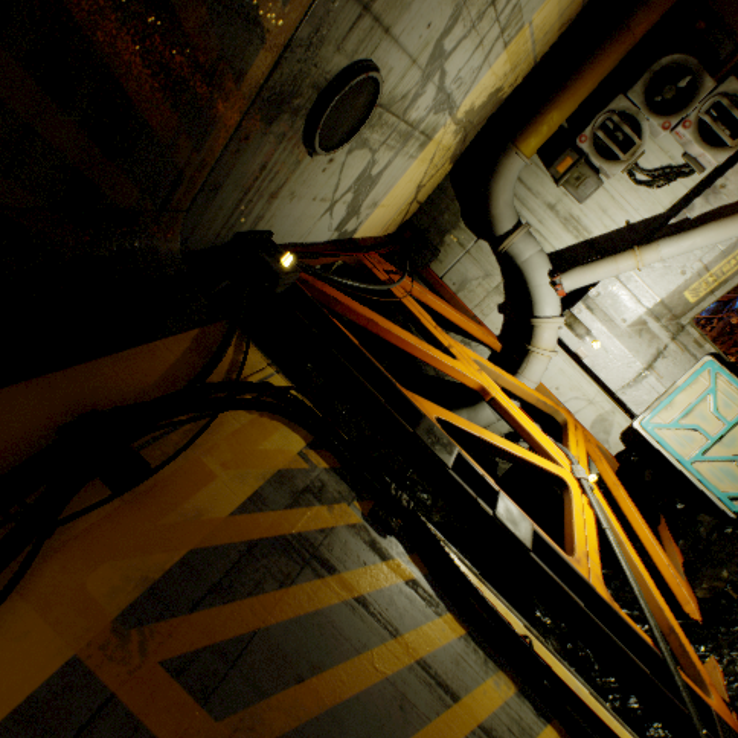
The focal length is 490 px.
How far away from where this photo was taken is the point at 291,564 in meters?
2.59

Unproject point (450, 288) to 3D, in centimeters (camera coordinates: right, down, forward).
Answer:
(153, -148, 901)

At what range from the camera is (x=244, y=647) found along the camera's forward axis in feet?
7.03

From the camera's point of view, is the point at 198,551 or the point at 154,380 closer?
the point at 198,551

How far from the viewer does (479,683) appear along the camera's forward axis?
2.87m

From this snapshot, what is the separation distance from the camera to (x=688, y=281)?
7425mm

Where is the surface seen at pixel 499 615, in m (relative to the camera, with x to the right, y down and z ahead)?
(0.89, 1.68, 3.26)

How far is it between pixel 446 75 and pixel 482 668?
5.36m

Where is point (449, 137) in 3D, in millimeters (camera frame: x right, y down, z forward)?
(1138, -3251, 6884)

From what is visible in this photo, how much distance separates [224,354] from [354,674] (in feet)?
6.71

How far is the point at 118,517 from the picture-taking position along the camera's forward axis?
7.15 ft

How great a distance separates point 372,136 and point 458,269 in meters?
4.28

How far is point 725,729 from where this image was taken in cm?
439

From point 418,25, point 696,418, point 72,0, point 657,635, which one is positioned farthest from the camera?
point 696,418

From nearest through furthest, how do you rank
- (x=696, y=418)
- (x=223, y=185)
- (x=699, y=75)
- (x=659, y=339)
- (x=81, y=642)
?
(x=81, y=642), (x=223, y=185), (x=699, y=75), (x=696, y=418), (x=659, y=339)

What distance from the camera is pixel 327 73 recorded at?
351 cm

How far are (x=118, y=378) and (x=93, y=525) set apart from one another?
0.87 metres

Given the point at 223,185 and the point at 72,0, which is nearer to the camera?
the point at 72,0

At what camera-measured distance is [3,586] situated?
1763 mm

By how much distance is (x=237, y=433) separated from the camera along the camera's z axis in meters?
2.98

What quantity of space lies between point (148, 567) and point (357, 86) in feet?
11.8

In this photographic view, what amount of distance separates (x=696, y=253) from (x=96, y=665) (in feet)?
28.1

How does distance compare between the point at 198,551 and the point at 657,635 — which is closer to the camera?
the point at 198,551
